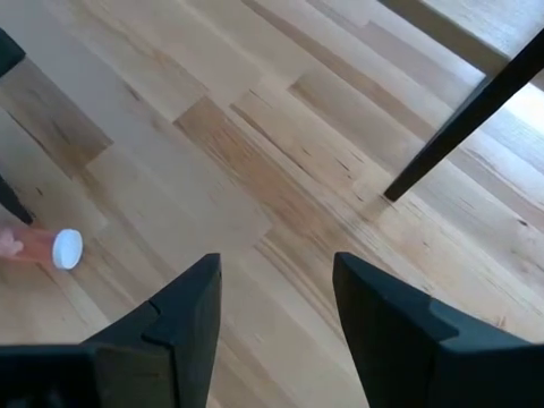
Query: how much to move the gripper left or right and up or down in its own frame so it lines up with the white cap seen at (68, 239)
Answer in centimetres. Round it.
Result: Left by 13 cm, then down by 5 cm.
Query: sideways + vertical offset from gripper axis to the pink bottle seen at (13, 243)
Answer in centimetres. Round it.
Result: Left by 18 cm, then down by 6 cm.
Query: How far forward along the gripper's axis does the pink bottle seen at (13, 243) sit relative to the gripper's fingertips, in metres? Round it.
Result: 0.14 m.
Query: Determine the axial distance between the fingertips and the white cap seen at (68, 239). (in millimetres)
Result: 127 mm.
